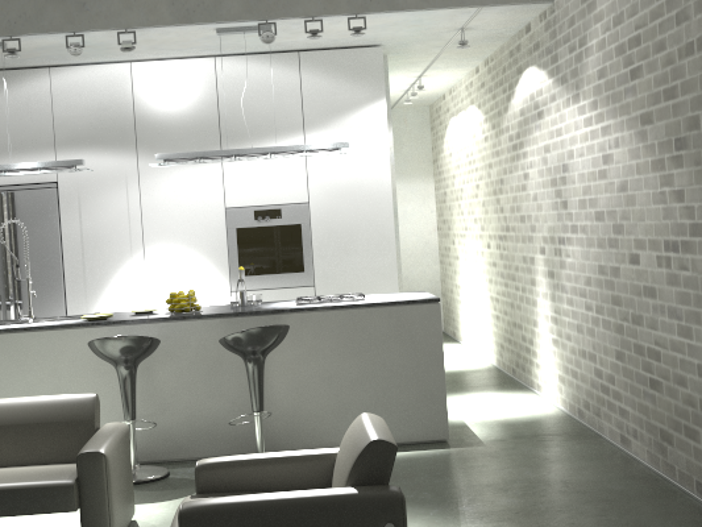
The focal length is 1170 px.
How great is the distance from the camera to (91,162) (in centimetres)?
964

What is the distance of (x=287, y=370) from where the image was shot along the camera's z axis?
788 cm

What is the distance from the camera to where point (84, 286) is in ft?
31.7

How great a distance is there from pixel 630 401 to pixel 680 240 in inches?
57.7

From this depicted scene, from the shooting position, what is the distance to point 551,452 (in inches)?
292

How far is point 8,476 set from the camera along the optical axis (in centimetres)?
561

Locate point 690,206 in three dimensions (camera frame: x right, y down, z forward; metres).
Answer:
(1.68, -0.28, 5.84)

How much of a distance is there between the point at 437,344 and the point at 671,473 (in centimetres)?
197

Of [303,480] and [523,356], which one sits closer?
[303,480]

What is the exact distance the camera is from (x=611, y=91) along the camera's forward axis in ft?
23.1

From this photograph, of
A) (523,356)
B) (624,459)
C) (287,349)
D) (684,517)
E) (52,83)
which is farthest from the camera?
(523,356)

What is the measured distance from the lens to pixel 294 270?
32.0 ft

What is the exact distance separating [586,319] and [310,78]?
3213 millimetres

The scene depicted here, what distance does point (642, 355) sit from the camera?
6.83m

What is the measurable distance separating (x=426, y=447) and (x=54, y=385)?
252cm

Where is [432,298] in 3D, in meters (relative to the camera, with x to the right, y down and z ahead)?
(0.55, 0.24, 7.93)

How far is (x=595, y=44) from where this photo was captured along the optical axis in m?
7.32

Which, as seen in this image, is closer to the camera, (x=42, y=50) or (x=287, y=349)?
(x=287, y=349)

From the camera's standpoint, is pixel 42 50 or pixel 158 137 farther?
pixel 158 137

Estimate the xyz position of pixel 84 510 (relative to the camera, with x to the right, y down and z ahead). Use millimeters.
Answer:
(-1258, 1166, 5505)

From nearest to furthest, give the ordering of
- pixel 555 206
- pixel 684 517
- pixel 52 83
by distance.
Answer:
1. pixel 684 517
2. pixel 555 206
3. pixel 52 83

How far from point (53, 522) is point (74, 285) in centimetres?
357

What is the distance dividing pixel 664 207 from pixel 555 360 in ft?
9.99
